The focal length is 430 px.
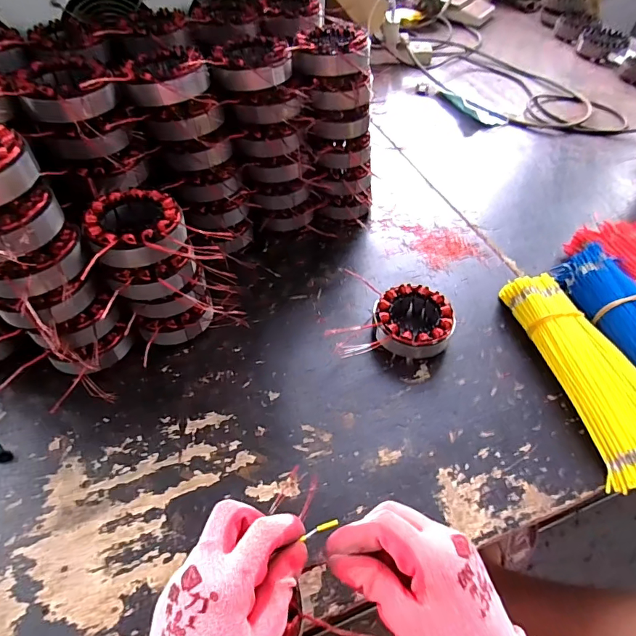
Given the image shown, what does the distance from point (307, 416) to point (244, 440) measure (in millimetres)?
65

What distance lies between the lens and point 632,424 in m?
0.383

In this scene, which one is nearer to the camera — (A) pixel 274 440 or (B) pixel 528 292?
(A) pixel 274 440

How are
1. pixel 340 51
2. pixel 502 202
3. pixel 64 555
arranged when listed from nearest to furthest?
pixel 64 555 → pixel 340 51 → pixel 502 202

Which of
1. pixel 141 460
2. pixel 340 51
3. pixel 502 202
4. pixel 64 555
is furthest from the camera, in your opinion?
pixel 502 202

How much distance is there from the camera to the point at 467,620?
0.238 meters

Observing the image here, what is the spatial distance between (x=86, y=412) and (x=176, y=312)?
0.431 ft

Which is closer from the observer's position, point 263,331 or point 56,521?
point 56,521

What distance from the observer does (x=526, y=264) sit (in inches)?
22.37

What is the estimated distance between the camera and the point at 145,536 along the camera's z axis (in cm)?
34.7

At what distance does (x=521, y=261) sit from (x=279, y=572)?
48.6 centimetres

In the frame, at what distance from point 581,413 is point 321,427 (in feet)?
0.834

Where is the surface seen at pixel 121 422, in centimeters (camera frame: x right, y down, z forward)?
(-19.2, 10.3, 41.7)

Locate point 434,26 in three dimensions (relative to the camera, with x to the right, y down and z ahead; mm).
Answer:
(316, -791, 1153)

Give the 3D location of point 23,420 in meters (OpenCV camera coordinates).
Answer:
(-0.287, 0.100, 0.414)

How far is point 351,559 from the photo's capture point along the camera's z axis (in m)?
0.272

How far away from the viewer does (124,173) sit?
1.450 ft

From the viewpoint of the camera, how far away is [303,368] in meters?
0.461

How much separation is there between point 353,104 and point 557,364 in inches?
14.54

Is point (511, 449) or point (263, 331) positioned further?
point (263, 331)

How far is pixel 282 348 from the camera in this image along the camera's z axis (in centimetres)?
47.9

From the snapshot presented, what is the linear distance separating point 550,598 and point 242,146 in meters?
0.648

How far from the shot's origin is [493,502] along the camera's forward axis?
14.60 inches
